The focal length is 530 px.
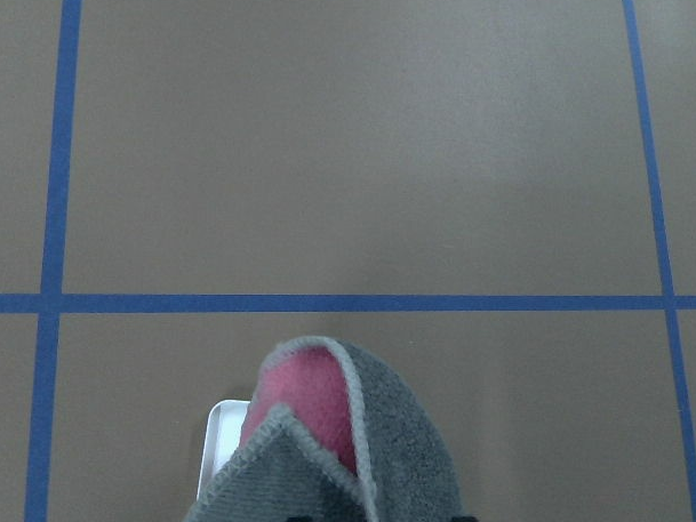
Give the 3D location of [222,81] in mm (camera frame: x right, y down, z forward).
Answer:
(-76, -108, 320)

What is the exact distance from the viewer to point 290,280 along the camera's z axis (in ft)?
1.017

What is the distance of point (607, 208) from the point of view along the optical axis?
0.378 meters

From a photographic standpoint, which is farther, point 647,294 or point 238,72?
point 647,294

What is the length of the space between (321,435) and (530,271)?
22.9 cm

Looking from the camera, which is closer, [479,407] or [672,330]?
[479,407]

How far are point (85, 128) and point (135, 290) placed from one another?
96 mm

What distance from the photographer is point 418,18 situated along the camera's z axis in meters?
0.365

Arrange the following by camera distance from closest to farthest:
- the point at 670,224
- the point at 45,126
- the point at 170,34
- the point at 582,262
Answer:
the point at 45,126
the point at 170,34
the point at 582,262
the point at 670,224

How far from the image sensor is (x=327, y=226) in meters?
0.321

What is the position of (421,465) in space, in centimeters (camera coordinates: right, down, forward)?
(2.5, 6.9, 18.0)

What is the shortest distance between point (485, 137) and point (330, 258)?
0.139 m

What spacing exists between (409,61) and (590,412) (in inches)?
10.25

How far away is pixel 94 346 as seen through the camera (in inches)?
10.90

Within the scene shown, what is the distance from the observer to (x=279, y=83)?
1.080 feet

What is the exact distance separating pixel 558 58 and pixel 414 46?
114 millimetres

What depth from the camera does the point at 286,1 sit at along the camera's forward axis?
340 millimetres

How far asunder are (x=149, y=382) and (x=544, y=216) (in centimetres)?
27.0

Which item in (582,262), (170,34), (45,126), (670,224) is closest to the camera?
(45,126)

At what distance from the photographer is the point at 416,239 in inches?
13.18

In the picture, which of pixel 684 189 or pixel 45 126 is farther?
pixel 684 189

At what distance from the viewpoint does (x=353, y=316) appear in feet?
1.037

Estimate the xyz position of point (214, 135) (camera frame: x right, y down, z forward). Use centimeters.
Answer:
(-7.9, -7.4, 31.3)
